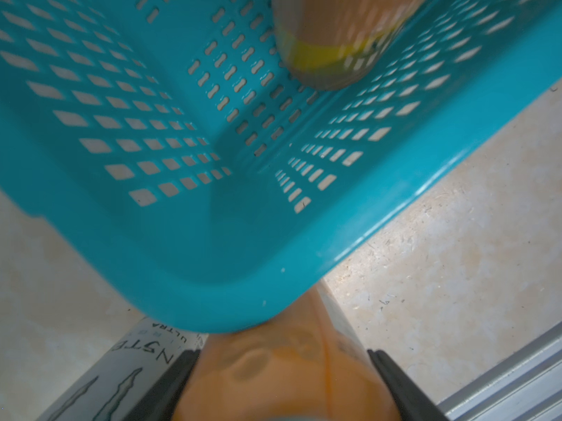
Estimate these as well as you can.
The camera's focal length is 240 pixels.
The range from the camera to the point at <536, 192> is sixteen centimetres.
In this photo, of the point at <97, 238> and the point at <175, 70>, the one closer to the camera is the point at <97, 238>.
Comparing how far the point at <128, 264> and the point at <369, 312> are from the camera, the farther is the point at <369, 312>.
The distance of the point at <128, 264> from the point at <175, 70> is about thirteen centimetres.
Relative to the camera, the point at <312, 60> sits at a depth of eleven centimetres.
The range from the camera to the point at <31, 204> is six centimetres.
